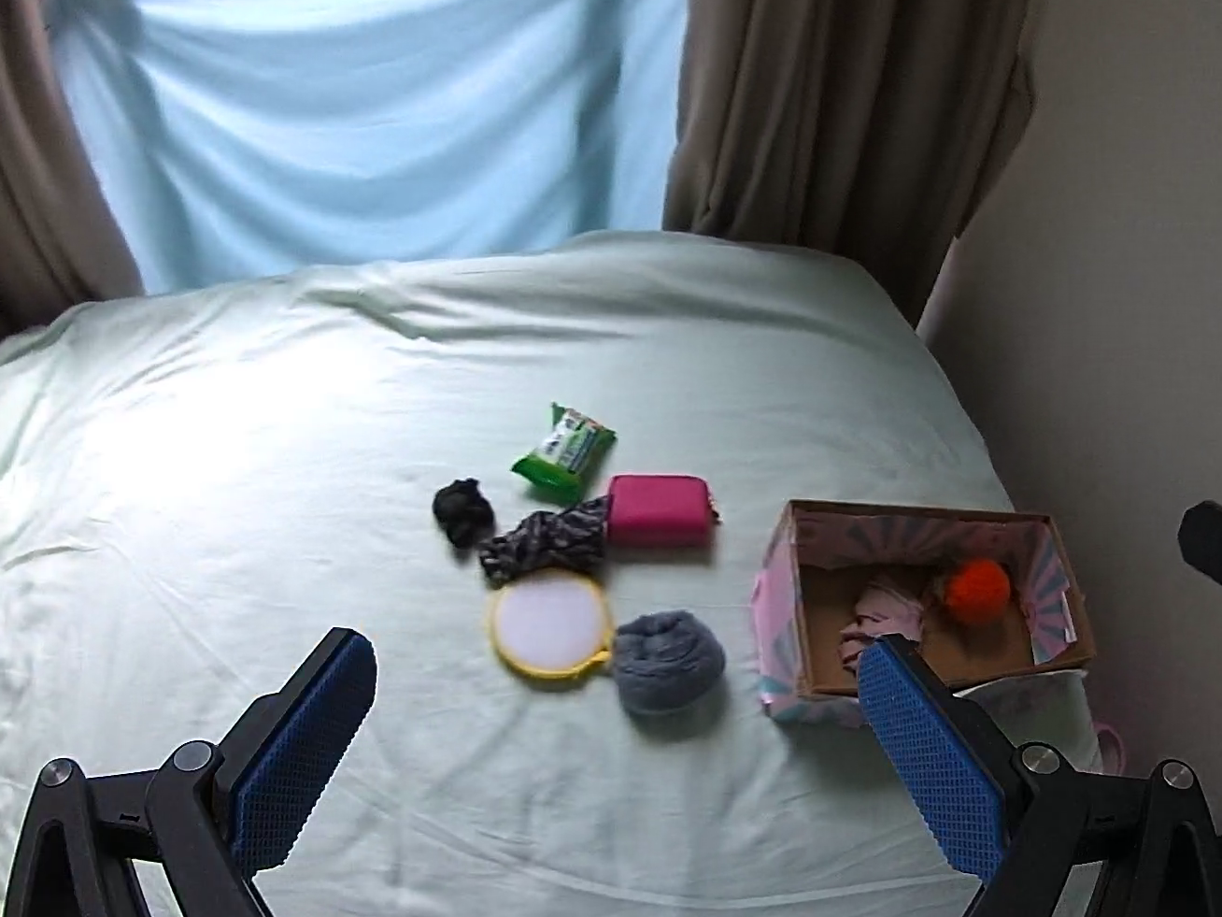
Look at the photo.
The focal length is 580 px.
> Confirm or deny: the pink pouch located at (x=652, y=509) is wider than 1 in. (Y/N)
Y
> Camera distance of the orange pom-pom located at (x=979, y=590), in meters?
Roughly 0.441 m.
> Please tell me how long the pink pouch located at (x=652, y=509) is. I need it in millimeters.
I'd put the pink pouch located at (x=652, y=509) at 95 mm.
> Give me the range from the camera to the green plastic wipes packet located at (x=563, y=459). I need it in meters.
0.551 m or so.
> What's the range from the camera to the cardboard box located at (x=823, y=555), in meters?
Its depth is about 0.490 m.
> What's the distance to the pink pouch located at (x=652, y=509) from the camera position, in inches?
Looks like 20.5 in.
